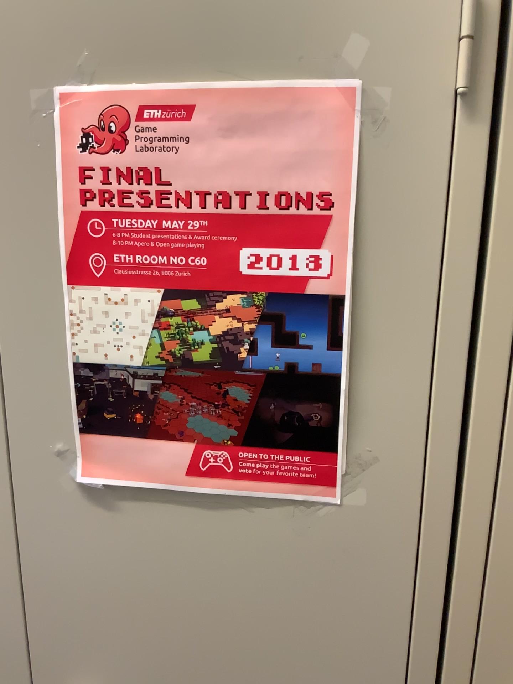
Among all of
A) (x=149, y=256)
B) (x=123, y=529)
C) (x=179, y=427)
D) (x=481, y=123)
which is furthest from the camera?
(x=123, y=529)

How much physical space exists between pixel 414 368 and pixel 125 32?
429mm

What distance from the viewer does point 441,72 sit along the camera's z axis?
51 centimetres

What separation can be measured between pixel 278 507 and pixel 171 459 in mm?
129

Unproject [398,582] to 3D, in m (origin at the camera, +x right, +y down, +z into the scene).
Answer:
(0.16, 0.27, 0.62)

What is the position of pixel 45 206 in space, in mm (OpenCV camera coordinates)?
(-220, -135, 599)

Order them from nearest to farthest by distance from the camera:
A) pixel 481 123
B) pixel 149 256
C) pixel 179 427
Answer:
pixel 481 123 < pixel 149 256 < pixel 179 427

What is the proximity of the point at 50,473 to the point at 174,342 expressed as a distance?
0.23 meters

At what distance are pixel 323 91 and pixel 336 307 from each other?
20 centimetres

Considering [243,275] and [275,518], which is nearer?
[243,275]

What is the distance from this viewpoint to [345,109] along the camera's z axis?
0.53 meters

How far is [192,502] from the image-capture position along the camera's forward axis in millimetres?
644

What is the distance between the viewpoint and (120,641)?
706 mm

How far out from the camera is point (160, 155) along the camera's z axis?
21.9 inches

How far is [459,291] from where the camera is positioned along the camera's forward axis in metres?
0.55

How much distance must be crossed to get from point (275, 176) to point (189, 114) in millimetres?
100

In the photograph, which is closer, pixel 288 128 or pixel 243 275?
pixel 288 128

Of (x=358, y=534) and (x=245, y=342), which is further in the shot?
(x=358, y=534)

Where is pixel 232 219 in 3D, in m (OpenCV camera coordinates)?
(-0.02, -0.11, 0.56)

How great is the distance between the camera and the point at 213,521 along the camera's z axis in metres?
0.64

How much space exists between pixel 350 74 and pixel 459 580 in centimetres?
52

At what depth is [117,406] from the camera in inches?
24.7

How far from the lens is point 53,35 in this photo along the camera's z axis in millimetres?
557
